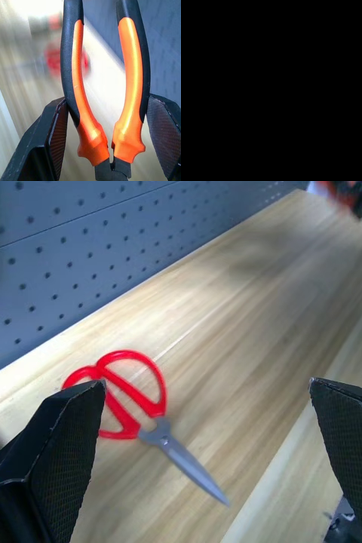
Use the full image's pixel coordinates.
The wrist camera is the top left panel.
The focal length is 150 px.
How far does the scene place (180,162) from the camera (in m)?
0.06

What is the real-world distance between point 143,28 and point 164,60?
0.19m

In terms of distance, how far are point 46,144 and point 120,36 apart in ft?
0.25

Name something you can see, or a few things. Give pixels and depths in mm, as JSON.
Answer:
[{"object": "pliers", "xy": [133, 86], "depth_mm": 88}]

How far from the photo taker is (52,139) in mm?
64

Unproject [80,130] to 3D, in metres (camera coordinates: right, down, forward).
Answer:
(-0.006, 0.023, 0.087)

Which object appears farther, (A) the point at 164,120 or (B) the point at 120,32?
(B) the point at 120,32

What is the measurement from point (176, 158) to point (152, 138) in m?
0.02

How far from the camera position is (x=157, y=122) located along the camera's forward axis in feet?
0.26

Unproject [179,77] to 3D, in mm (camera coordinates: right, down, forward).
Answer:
(151, -22, 248)

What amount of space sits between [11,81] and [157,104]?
0.893ft

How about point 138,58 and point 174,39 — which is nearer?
point 138,58

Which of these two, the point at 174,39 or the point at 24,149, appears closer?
the point at 24,149

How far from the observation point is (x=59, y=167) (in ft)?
0.24

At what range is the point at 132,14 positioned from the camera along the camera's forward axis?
89mm

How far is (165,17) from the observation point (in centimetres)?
22.7

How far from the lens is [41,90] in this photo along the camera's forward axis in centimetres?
27.9

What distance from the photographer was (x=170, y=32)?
0.756ft
